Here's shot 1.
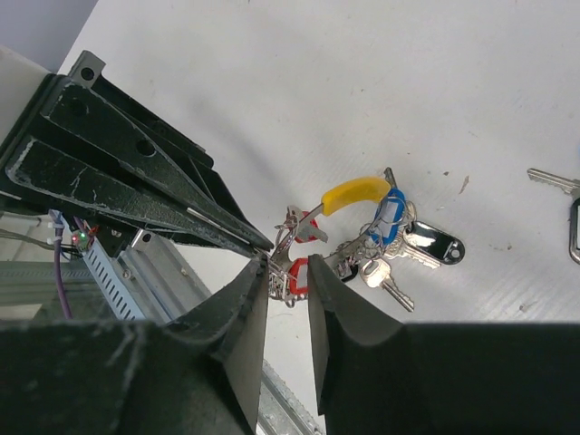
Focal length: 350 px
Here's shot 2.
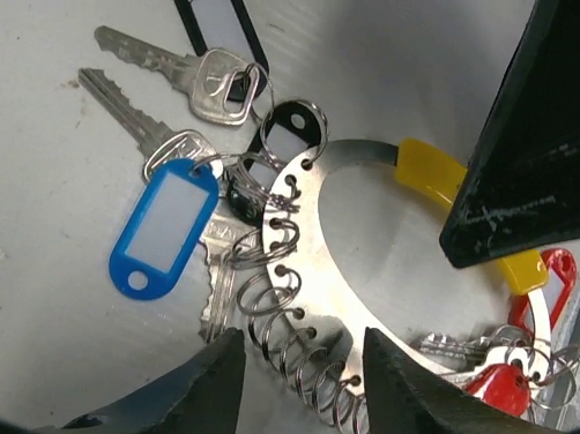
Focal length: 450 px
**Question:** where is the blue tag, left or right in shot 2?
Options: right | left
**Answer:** left

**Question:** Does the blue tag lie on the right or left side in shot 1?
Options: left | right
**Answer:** right

